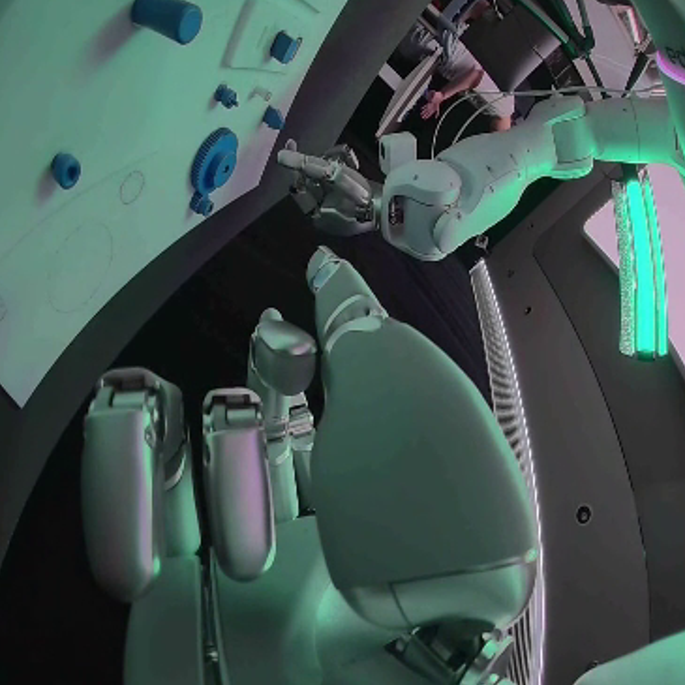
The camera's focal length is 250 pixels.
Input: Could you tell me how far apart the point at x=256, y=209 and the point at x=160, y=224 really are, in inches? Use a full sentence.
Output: Taking depth into account, the point at x=256, y=209 and the point at x=160, y=224 are 11.9in apart.
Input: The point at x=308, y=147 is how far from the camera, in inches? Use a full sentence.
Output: The camera is separated from the point at x=308, y=147 by 20.3in.
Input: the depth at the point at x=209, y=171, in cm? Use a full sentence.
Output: The point at x=209, y=171 has a depth from the camera of 21.4cm.
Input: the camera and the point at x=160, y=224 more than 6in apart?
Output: Yep
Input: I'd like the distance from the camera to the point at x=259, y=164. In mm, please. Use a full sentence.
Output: From the lens, the point at x=259, y=164 is about 349mm away.
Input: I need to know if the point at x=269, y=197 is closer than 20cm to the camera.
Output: Nope
